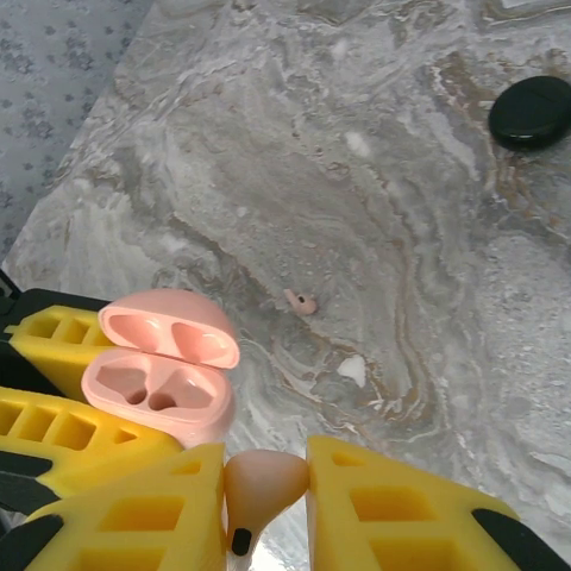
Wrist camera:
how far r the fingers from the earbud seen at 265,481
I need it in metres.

0.008 metres.

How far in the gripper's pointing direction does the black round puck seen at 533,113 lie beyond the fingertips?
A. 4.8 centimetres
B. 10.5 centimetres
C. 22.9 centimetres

C

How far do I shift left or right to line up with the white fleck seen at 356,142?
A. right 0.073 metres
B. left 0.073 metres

A

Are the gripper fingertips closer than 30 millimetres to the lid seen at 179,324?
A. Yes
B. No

B

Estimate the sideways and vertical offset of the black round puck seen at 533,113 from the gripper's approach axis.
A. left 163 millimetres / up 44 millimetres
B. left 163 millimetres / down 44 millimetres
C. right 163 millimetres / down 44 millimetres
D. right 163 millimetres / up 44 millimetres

D

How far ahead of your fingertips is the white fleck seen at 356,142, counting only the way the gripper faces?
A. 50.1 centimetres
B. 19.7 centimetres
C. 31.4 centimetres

C

